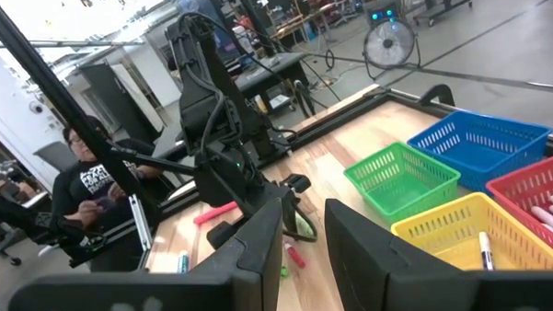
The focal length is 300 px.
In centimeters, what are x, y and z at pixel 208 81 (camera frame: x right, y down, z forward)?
(-10.2, -11.1, 44.8)

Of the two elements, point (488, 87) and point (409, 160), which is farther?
point (488, 87)

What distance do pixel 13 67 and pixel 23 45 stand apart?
3696 mm

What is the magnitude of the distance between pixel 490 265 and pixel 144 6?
4.864m

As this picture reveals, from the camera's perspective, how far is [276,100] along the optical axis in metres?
3.581

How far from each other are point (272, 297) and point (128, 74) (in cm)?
495.8

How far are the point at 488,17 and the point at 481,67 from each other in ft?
4.624

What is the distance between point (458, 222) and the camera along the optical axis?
14.16 inches

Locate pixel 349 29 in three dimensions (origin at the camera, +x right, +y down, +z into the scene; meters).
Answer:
(1.098, -1.902, 4.526)

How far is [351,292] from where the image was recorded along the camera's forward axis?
80 millimetres

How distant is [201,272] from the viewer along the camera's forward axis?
56mm

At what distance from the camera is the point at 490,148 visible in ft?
1.562

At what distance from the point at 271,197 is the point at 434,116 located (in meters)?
0.439

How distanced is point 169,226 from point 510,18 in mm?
3962

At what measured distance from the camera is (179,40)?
0.494 m

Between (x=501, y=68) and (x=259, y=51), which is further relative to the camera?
(x=501, y=68)

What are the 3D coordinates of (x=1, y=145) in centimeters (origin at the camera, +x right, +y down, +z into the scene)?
(-320.9, -11.3, 341.9)

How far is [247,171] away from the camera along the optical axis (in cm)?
44.0

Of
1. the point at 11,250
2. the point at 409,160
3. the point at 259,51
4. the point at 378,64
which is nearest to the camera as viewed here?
the point at 409,160

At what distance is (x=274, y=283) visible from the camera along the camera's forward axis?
3.09 inches

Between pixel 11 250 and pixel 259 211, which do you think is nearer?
pixel 259 211

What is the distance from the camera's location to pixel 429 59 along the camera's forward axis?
128.07 inches

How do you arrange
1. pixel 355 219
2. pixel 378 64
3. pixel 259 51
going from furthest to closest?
1. pixel 378 64
2. pixel 259 51
3. pixel 355 219
